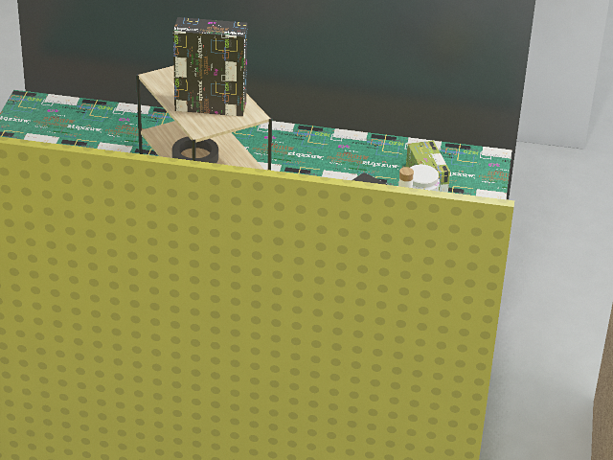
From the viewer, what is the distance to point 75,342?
3403mm

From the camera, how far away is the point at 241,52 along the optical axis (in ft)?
11.311

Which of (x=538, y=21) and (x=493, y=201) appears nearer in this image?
(x=493, y=201)

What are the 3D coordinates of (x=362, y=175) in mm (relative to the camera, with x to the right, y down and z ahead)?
(137, -132, 3911)

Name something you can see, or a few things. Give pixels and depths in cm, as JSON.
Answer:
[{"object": "box", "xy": [210, 66], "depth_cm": 347.8}]

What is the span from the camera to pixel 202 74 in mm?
3492

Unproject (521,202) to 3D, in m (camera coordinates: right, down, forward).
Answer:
(0.703, -0.089, 5.248)

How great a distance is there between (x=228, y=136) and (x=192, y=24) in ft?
1.245

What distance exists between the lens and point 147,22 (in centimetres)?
412.4

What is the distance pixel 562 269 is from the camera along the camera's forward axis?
4.977 metres

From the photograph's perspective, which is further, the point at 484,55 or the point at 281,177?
the point at 484,55

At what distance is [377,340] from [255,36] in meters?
1.137

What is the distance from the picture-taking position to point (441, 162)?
151.70 inches

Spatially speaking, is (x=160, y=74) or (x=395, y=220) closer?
(x=395, y=220)

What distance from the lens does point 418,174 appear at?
368.3cm

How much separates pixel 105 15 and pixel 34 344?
1066 mm

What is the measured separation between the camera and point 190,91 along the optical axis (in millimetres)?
3522

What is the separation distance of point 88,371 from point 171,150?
0.571 metres
